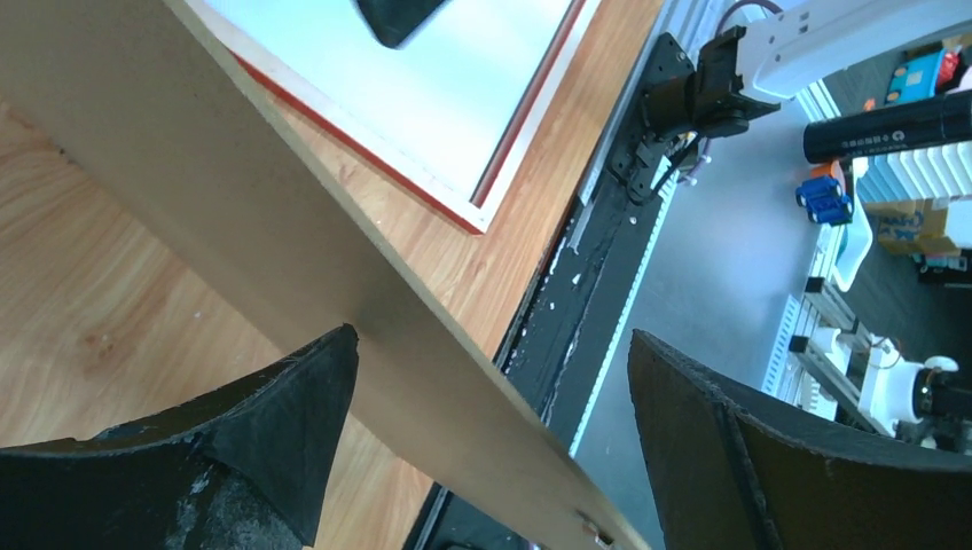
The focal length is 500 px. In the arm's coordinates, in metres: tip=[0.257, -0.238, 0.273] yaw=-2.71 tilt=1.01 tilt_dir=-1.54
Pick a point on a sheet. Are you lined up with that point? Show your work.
Sheet: pixel (441, 97)
Spot straight below the gripper: (301, 300)
Error right in the image ≈ 0.111 m
Error up in the image ≈ 0.174 m
Image right, in the arm's axes = (cos(yaw), sin(yaw)) = (cos(-2.71), sin(-2.71)) = (-0.908, -0.418)
Image up, in the arm's axes = (-sin(yaw), cos(yaw)) = (0.418, -0.908)
Move = error right * image right + error up * image up = 0.111 * (-0.908, -0.418) + 0.174 * (0.418, -0.908) = (-0.028, -0.204) m
New position = tip + move = (0.257, -0.238) + (-0.028, -0.204) = (0.229, -0.442) m
Distance to move = sqrt((-0.028)^2 + (-0.204)^2) = 0.206 m
Lined up (within 0.02 m)? 0.206 >= 0.02, so no
